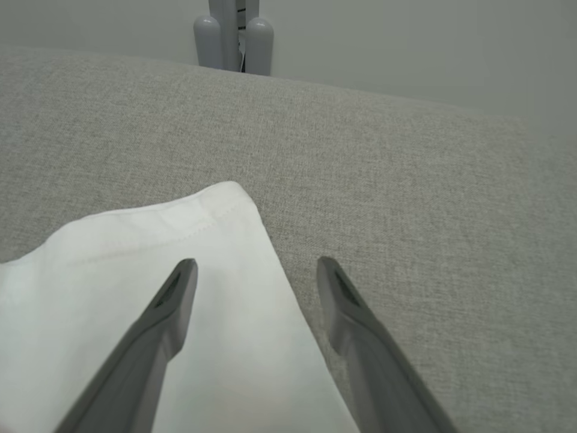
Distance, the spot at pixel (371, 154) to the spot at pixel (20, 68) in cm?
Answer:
25.4
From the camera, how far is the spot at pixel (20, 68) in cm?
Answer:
18.2
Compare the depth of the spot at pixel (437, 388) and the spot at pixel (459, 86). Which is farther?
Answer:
spot at pixel (459, 86)
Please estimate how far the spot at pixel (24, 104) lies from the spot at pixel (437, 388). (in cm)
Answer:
28.2
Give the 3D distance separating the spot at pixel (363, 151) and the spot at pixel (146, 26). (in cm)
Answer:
39.1
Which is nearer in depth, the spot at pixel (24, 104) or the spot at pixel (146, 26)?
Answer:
spot at pixel (24, 104)
